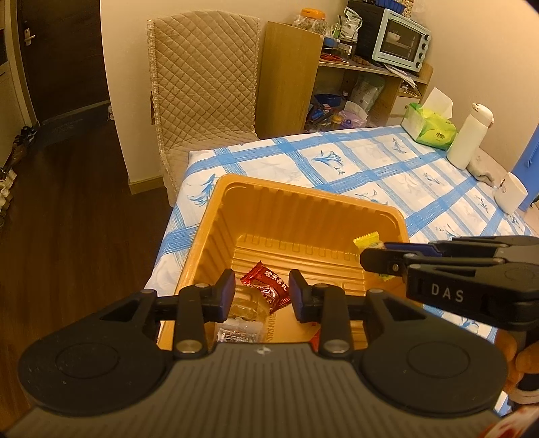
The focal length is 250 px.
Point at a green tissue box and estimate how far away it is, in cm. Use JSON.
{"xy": [430, 126], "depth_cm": 51.5}
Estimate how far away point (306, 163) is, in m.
0.412
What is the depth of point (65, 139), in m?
1.645
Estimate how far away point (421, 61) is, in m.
1.051
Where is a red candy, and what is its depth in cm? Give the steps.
Location: (267, 286)
Opposite edges: (251, 269), (284, 306)
Apparent size = √((284 − 251)² + (306 − 269)²) = 50 px
True size ≈ 5.1 cm
Depth = focal length × true size ÷ apparent size = 250 × 5.1 ÷ 50 = 25.5 cm
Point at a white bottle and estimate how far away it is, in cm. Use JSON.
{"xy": [470, 136], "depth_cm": 45.2}
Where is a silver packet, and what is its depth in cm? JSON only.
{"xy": [239, 333], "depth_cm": 19.9}
